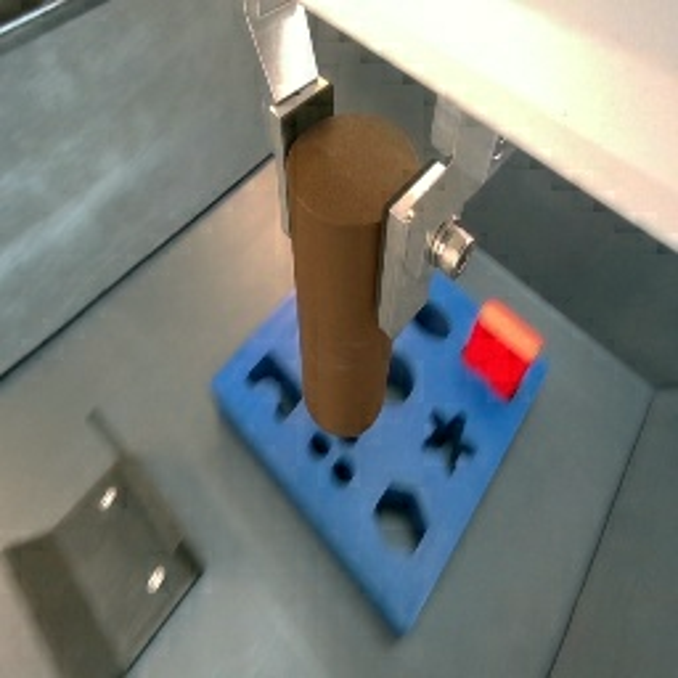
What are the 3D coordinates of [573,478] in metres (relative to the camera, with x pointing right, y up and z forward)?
(0.235, -0.102, 0.398)

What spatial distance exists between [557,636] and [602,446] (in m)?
0.152

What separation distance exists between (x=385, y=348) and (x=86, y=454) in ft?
1.210

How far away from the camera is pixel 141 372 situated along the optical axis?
44.0 centimetres

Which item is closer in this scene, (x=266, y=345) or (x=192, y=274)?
(x=266, y=345)

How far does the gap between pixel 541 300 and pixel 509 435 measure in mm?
182

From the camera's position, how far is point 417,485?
34.2 cm

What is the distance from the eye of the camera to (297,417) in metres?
0.366

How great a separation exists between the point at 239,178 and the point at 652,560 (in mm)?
537

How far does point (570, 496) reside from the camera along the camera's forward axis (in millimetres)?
390

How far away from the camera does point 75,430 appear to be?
41.1cm

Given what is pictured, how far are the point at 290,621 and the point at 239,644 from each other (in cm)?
4.3

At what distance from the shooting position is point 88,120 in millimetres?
467

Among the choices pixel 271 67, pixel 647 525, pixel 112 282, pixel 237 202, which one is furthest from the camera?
pixel 237 202

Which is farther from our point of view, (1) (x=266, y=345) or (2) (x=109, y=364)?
(2) (x=109, y=364)

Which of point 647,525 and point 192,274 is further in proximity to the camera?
point 192,274

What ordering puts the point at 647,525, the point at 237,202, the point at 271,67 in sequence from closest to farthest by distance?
the point at 271,67
the point at 647,525
the point at 237,202

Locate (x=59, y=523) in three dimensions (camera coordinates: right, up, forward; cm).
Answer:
(-24.4, -12.4, 36.7)

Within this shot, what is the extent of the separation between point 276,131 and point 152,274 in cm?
41.8

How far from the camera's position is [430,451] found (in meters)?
0.355

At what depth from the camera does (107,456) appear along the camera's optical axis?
40.1 centimetres

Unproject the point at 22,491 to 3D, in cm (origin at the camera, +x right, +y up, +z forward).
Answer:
(-29.1, -10.8, 38.6)

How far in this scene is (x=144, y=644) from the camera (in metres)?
0.330
